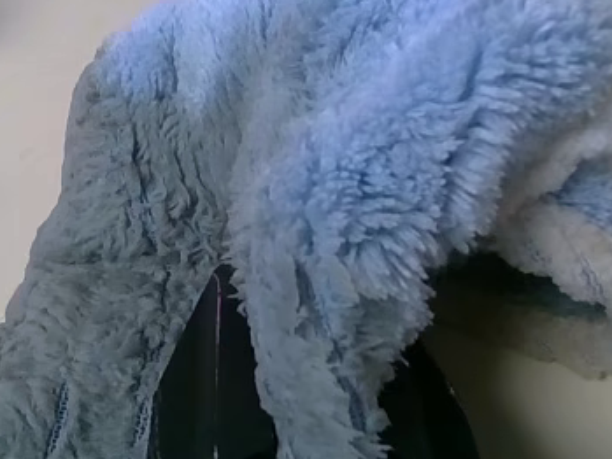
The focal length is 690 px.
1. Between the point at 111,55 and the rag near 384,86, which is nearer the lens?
The rag near 384,86.
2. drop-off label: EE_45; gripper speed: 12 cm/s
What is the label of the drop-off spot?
EE_45
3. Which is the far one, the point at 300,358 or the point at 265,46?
The point at 265,46.
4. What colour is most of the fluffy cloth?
Most of the fluffy cloth is blue-grey.
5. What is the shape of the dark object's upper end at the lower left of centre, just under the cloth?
Tapered to a point
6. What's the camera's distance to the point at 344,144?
9.5 centimeters.
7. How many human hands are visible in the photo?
None
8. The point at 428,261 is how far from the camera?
9.3 centimeters.
